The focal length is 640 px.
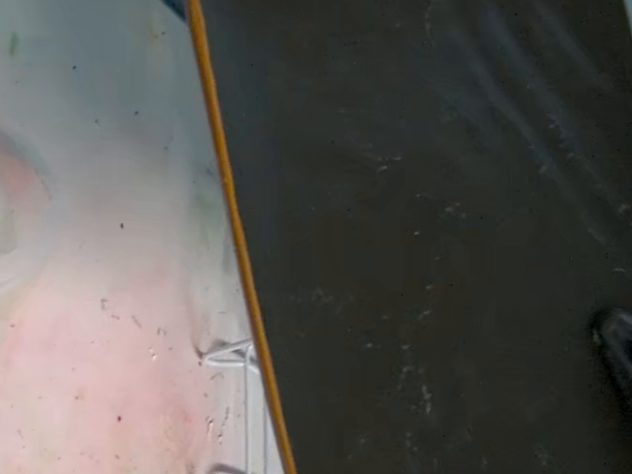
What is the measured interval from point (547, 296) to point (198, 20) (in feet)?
0.49

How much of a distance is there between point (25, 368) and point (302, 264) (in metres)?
0.18

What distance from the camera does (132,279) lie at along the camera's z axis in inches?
15.22

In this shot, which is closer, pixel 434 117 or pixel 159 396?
pixel 434 117

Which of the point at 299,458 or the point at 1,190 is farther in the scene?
the point at 1,190

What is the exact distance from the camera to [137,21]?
458 mm

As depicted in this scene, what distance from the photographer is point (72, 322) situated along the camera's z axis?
33.0 centimetres

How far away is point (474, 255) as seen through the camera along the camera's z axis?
23.3 centimetres

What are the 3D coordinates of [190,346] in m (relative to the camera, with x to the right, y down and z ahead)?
(-0.088, 0.071, 0.427)

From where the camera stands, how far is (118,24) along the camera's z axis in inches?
17.12

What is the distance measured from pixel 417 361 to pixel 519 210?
7.5 cm

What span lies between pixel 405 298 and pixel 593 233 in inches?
3.77

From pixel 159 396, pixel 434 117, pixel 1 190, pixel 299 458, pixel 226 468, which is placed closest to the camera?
pixel 299 458

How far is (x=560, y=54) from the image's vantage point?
11.11 inches

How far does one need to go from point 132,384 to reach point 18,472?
9.8 centimetres

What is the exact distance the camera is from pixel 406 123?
229 millimetres

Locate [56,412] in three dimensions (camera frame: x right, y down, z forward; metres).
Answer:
(-0.133, 0.085, 0.304)

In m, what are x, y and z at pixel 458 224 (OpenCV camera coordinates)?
(0.042, -0.002, 0.232)

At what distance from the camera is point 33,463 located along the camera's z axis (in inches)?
11.16

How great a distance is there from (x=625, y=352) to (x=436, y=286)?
0.268 feet

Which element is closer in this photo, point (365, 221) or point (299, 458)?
point (299, 458)

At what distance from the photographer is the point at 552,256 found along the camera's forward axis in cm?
25.6

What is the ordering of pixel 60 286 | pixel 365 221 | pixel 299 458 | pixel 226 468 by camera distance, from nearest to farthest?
pixel 299 458 < pixel 365 221 < pixel 60 286 < pixel 226 468
